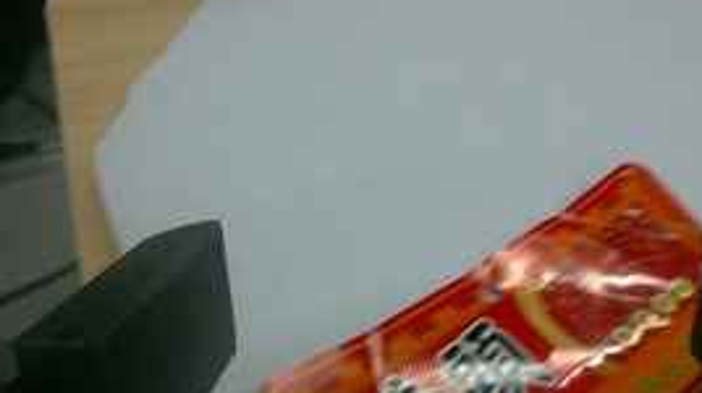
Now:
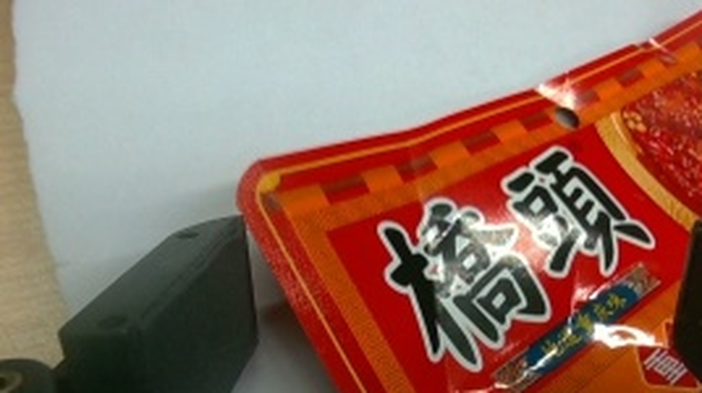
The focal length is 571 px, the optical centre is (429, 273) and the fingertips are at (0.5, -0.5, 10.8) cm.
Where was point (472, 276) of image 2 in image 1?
out of view
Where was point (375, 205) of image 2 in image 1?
[345, 392]
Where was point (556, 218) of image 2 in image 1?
[478, 375]
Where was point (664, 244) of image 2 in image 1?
[563, 381]
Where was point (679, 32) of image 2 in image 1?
[586, 200]
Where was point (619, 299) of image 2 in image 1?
out of view
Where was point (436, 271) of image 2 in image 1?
out of view
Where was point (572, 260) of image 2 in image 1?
out of view
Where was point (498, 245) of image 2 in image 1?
out of view
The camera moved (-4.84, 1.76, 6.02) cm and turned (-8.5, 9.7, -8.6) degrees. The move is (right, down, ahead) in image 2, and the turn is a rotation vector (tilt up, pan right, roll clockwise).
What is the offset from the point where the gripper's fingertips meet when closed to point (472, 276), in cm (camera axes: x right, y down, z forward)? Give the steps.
Same point in image 1: out of view, so can't triangulate
Depth by eye ≈ 11.6 cm
Right of the camera = (x - centre x) · depth / focal length = (472 - 429) · 11.6 / 571 = 0.9 cm
Down from the camera = (y - centre y) · depth / focal length = (276 - 273) · 11.6 / 571 = 0.1 cm
From the fingertips = (right, down, depth) - fingertips = (0.9, 0.1, 11.6) - (0.5, -0.5, 10.8) = (0.4, 0.6, 0.8) cm
Would closing now pinch that exact spot? maybe
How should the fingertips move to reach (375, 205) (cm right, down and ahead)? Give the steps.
Same point in image 1: (345, 392)
Lens distortion: small
Corrected for the turn = (345, 392) rotated by (8.5, -9.7, 8.6) degrees = (234, 287)
Shift in x = 234 - 375 = -141 px
Pixels from centre = 234 - 429 = -195 px
Depth = (focal length · move right - pixels from centre · move ahead) / shift = (571 · (-4.84) - (-195) · 6.02) / (-141) = (-2763.64 - (-1173.9)) / (-141) = -1589.74 / (-141) = 11.3 cm
Right of the camera = (x - centre x) · depth / focal length = (375 - 429) · 11.3 / 571 = -1.1 cm
Down from the camera = (y - centre y) · depth / focal length = (205 - 273) · 11.3 / 571 = -1.3 cm
From the fingertips = (right, down, depth) - fingertips = (-1.1, -1.3, 11.3) - (0.5, -0.5, 10.8) = (-1.6, -0.8, 0.5) cm
Would closing now pinch that exact spot? maybe
